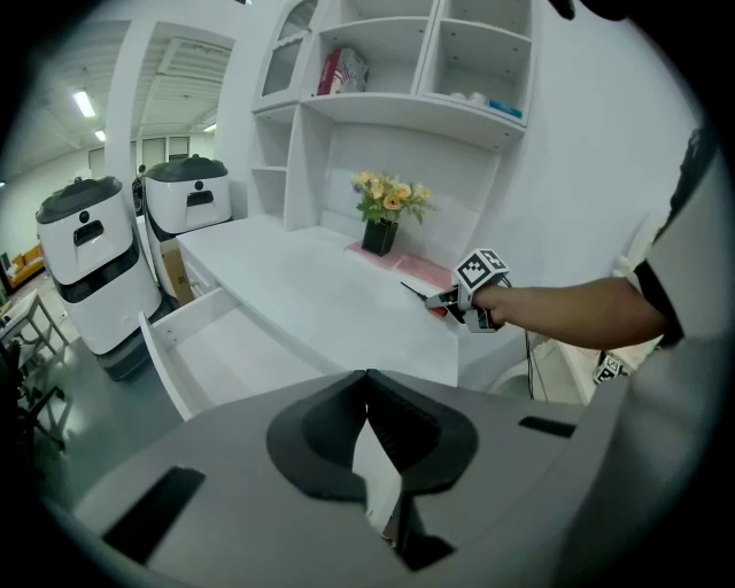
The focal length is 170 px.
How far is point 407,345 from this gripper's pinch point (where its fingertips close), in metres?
0.239

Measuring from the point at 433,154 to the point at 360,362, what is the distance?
0.739 m

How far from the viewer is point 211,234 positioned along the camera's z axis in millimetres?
536

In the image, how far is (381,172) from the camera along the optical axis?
2.126ft

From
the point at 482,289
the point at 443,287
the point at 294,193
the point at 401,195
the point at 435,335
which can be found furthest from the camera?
the point at 294,193

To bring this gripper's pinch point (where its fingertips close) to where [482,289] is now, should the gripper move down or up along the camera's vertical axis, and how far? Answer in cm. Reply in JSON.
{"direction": "up", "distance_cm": 5.1}

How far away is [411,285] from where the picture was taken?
525 mm

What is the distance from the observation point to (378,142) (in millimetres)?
594

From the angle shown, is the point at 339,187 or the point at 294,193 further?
the point at 339,187

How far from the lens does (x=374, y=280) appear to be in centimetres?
50.2

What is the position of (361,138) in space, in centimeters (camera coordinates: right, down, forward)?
(-2.2, -64.9, 60.8)

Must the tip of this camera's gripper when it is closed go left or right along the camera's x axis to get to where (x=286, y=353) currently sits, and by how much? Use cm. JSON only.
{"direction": "left", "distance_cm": 20.4}

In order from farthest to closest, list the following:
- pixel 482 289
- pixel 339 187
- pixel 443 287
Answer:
1. pixel 339 187
2. pixel 443 287
3. pixel 482 289

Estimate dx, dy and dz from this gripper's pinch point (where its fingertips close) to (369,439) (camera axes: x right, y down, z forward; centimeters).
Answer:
(-0.3, 24.0, 16.4)

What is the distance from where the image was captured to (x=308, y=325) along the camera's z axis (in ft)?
1.039

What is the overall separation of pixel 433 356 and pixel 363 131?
0.866 metres

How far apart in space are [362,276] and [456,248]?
43.0 cm

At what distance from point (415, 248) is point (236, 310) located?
0.712 meters

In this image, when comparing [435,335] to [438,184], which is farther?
[438,184]

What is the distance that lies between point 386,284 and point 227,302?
46.9 cm

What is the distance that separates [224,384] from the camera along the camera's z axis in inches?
11.13

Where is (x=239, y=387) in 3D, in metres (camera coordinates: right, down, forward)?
(-0.270, 0.211, 0.289)

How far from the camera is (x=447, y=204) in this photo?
1.983ft

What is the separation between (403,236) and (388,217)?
0.751ft

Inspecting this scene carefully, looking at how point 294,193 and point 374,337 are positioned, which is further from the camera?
point 294,193

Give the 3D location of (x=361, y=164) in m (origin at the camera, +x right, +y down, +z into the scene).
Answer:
(-0.023, -0.544, 0.664)

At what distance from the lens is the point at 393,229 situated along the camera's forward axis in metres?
0.605
